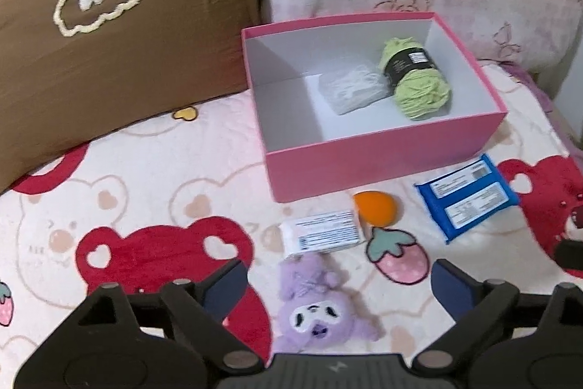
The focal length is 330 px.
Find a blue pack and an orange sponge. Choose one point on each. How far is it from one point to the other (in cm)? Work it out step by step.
Blue pack: pixel (459, 199), depth ≈ 38.9 cm
Orange sponge: pixel (375, 207), depth ≈ 36.2 cm
Difference across the image ≈ 10.9 cm
Depth difference = 38.9 − 36.2 = 2.7 cm
Straight-line distance = √(difference across the image² + depth difference²) = √(10.9² + 2.7²) = 11.2 cm
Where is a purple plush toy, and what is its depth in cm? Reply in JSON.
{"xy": [316, 316], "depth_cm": 29.6}
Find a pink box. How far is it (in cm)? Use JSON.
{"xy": [318, 151], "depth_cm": 30.9}
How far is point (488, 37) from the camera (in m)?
0.479
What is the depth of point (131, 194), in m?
0.372
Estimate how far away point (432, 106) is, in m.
0.421
